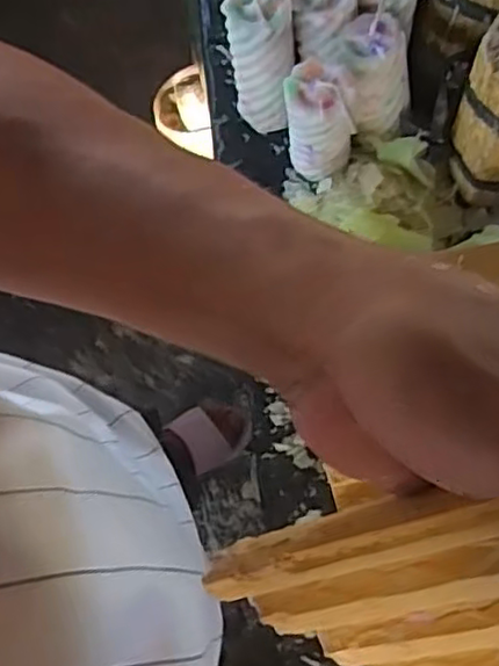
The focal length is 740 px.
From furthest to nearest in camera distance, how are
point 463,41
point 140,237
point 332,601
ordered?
1. point 463,41
2. point 332,601
3. point 140,237

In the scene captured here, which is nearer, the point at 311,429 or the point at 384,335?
the point at 384,335

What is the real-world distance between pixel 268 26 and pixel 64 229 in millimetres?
394

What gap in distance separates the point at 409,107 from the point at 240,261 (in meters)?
0.486

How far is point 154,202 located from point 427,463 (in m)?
0.120

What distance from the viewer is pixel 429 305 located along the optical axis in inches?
7.40

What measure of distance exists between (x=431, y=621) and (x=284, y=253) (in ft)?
0.552

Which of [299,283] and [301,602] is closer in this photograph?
[299,283]

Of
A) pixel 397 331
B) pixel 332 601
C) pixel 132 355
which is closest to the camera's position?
pixel 397 331

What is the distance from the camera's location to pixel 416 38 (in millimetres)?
645

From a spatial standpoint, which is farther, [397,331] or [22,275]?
[22,275]

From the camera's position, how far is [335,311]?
0.650 ft

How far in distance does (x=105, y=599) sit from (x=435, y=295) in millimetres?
165

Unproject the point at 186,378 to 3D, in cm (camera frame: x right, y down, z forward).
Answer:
(-12.6, 9.1, 148.7)

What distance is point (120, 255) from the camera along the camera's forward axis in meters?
0.256

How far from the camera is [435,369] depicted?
18.3 cm

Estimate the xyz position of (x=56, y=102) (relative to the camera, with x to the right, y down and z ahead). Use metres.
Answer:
(-0.071, -0.086, 0.276)

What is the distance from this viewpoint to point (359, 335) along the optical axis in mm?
194

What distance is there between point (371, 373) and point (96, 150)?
0.435 feet

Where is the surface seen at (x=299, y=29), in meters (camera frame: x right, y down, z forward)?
(0.042, -0.254, 0.611)

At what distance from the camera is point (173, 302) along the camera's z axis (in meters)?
0.246

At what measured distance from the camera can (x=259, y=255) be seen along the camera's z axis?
216mm

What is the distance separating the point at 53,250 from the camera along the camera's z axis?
27.1cm
